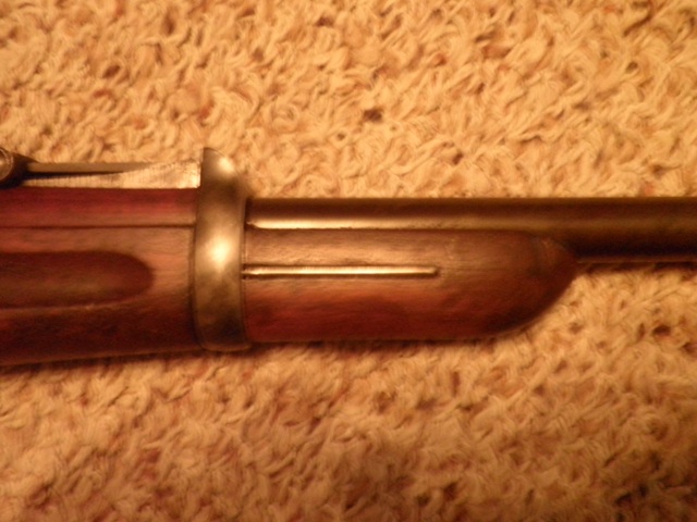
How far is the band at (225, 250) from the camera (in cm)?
17.5
